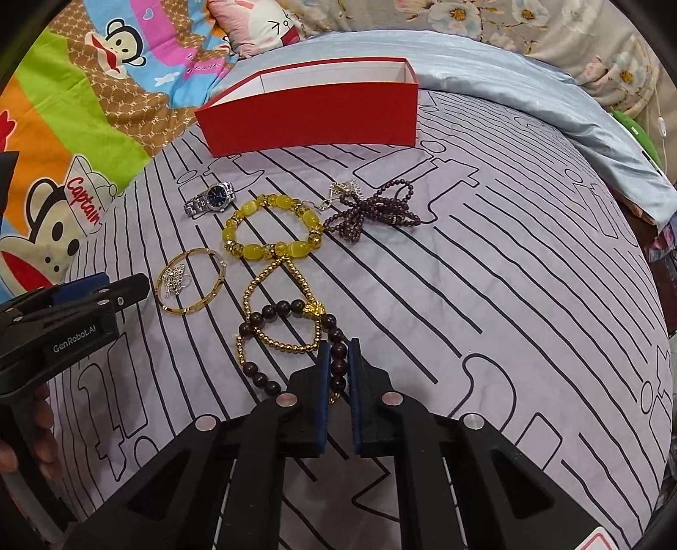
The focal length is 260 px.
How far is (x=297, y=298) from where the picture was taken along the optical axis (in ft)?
0.49

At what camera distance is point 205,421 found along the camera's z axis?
0.211 ft

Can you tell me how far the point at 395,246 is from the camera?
0.16m

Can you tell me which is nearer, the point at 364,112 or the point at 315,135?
the point at 364,112

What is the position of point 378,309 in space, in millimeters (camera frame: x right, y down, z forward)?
(21, 13, 140)

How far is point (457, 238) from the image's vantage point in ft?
0.52

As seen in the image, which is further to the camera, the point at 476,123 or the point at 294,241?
the point at 476,123

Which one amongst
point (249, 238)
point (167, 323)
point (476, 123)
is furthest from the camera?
point (476, 123)

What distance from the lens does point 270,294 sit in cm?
15.2

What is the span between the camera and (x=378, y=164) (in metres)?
0.21

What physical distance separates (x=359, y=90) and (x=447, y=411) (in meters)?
0.24

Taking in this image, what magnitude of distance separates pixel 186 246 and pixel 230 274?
0.06 m

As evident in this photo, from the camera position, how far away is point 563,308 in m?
0.12

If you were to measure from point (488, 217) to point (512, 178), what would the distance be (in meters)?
0.07

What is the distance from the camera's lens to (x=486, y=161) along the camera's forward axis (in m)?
0.20

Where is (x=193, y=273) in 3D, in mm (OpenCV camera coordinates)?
(-106, -8, 169)

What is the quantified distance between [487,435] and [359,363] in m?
0.06
